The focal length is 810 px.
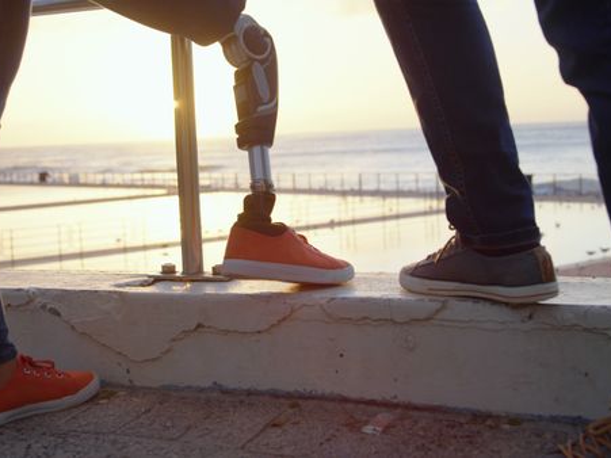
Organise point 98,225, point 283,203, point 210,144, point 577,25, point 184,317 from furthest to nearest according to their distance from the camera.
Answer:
point 210,144, point 283,203, point 98,225, point 184,317, point 577,25

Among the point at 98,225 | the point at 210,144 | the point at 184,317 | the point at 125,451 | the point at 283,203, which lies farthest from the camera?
the point at 210,144

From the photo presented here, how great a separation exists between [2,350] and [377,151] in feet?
110

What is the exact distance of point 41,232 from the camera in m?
10.3

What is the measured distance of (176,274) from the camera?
5.49ft

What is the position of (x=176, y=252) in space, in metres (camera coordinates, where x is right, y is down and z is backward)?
(-1.36, 0.25, -8.53)

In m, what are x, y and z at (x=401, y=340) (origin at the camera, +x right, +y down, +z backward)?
(0.16, 0.19, -1.39)

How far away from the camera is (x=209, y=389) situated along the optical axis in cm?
151

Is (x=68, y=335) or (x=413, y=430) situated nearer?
(x=413, y=430)

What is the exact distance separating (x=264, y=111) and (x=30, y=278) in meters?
0.71

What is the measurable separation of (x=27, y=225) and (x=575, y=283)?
10.4 metres

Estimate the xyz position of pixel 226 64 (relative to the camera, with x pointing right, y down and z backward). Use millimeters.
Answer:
(-139, -292, -1440)

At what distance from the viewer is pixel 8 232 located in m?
10.1

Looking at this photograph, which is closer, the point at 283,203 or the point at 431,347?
the point at 431,347

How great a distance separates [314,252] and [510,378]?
1.28 feet

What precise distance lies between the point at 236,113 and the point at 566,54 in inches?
24.2

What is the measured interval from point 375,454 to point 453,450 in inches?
4.5

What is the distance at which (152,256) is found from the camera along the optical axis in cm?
853

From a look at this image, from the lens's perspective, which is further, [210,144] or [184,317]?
[210,144]

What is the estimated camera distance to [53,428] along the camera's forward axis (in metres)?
1.34

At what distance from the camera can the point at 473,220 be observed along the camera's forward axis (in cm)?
127

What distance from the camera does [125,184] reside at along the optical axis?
21.0 meters

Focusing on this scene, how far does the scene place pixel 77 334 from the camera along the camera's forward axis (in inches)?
62.6
